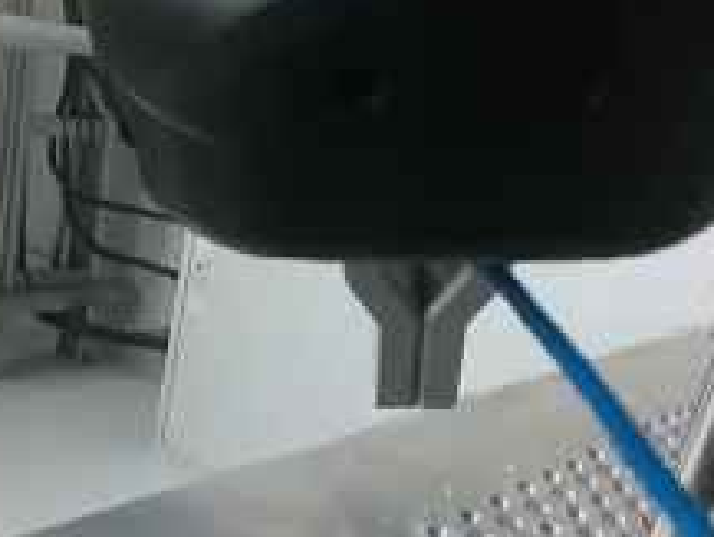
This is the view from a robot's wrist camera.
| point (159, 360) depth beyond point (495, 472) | 1.7 m. |
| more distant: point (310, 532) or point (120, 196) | Point (120, 196). |
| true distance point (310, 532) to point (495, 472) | 0.1 m. |
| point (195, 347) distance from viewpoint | 1.7 m. |
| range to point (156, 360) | 2.1 m. |
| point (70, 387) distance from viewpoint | 2.0 m. |
